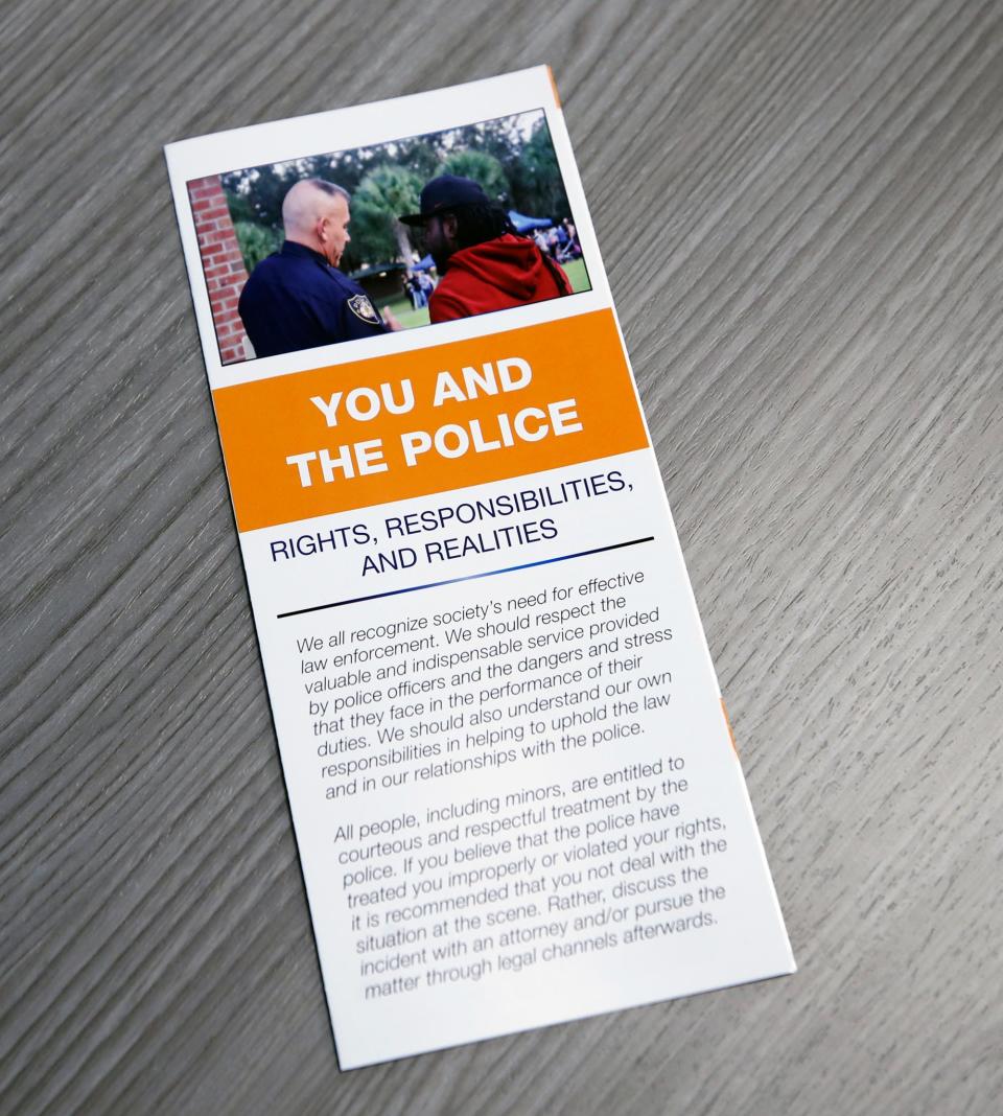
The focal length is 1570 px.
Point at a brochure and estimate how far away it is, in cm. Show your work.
Location: (467, 576)
Edges: (354, 108), (568, 1018)
Size in pixels = √((568 - 354)² + (1018 - 108)²) = 935 px
Physical size ≈ 20.3 cm
Distance = focal length × physical size / size in pixels = 1570 × 20.3 / 935 = 34.1 cm
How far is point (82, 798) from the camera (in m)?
0.334
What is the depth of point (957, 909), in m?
0.326
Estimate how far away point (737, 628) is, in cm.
33.9
